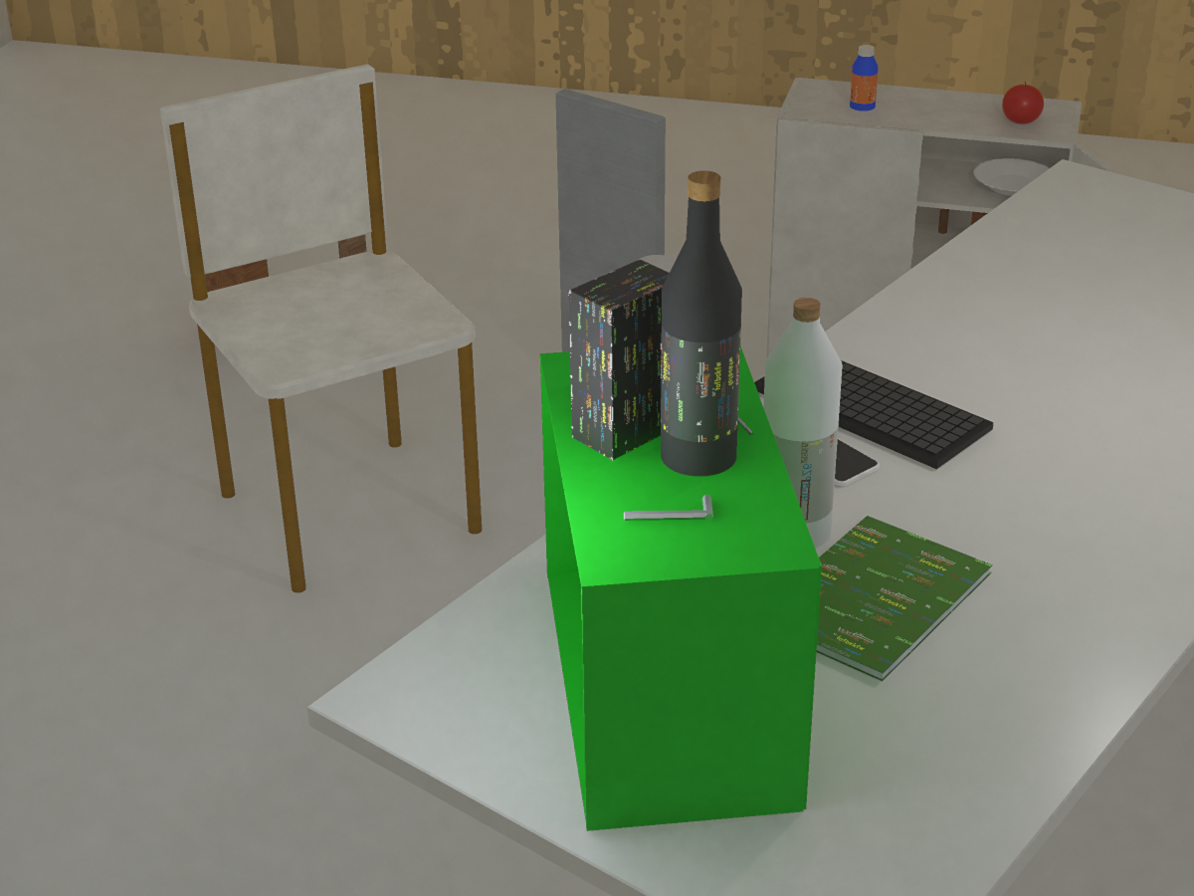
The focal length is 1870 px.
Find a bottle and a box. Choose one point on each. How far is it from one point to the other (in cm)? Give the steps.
Bottle: pixel (700, 343), depth ≈ 175.3 cm
Box: pixel (617, 358), depth ≈ 180.1 cm
Difference across the image ≈ 7.9 cm
Depth difference = 180.1 - 175.3 = 4.8 cm
Straight-line distance = √(difference across the image² + depth difference²) = √(7.9² + 4.8²) = 9.2 cm
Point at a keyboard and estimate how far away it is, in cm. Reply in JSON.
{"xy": [903, 417], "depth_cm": 246.0}
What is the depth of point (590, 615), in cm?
169.9
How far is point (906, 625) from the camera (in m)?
2.092
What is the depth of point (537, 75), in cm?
576.4
